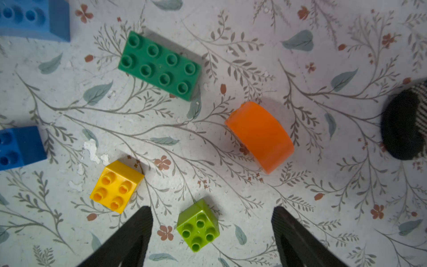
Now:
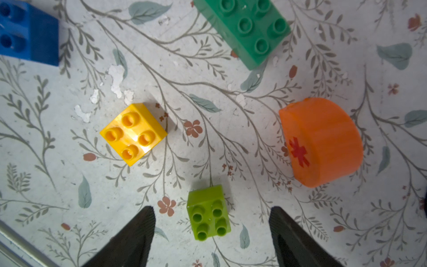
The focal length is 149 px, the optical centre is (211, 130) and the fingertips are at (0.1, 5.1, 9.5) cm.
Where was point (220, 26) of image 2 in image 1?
[151, 84]
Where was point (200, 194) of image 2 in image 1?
[186, 213]
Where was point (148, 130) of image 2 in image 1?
[124, 181]
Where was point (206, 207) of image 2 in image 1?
[192, 223]
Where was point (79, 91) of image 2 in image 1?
[68, 170]
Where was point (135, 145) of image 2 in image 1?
[119, 196]
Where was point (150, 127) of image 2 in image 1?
[125, 178]
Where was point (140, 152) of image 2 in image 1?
[125, 200]
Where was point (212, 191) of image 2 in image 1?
[194, 207]
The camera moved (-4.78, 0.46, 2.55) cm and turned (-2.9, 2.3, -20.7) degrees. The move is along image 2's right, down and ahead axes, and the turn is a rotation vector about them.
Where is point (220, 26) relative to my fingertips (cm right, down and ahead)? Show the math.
Match in image 1: (151, 84)
Lens distortion: small
Corrected for the turn = (151, 84) rotated by (2.9, -2.3, 20.7) degrees = (165, 55)
Shift in x = 165 - 220 = -55 px
Pixels from centre = 165 - 211 = -46 px
Depth = (focal length * move right - pixels from centre * move ahead) / shift = (149 * (-4.78) - (-46) * 2.55) / (-55) = (-712.22 - (-117.3)) / (-55) = -594.92 / (-55) = 10.8 cm
Right of the camera ~ 0.6 cm
Down from the camera ~ -7.0 cm
From the fingertips = (right, down, depth) - fingertips = (0.6, -7.0, 10.8) - (0.1, 5.1, 9.5) = (0.5, -12.1, 1.3) cm
Between the fingers? no
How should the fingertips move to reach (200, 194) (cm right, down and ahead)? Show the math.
Match in image 1: (186, 213)
Lens distortion: small
Corrected for the turn = (186, 213) rotated by (2.9, -2.3, 20.7) degrees = (154, 189)
Shift in x = 154 - 200 = -46 px
Pixels from centre = 154 - 211 = -57 px
Depth = (focal length * move right - pixels from centre * move ahead) / shift = (149 * (-4.78) - (-57) * 2.55) / (-46) = (-712.22 - (-145.35)) / (-46) = -566.87 / (-46) = 12.3 cm
Right of the camera ~ -1.0 cm
Down from the camera ~ 4.9 cm
From the fingertips = (right, down, depth) - fingertips = (-1.0, 4.9, 12.3) - (0.1, 5.1, 9.5) = (-1.1, -0.2, 2.8) cm
Between the fingers? no
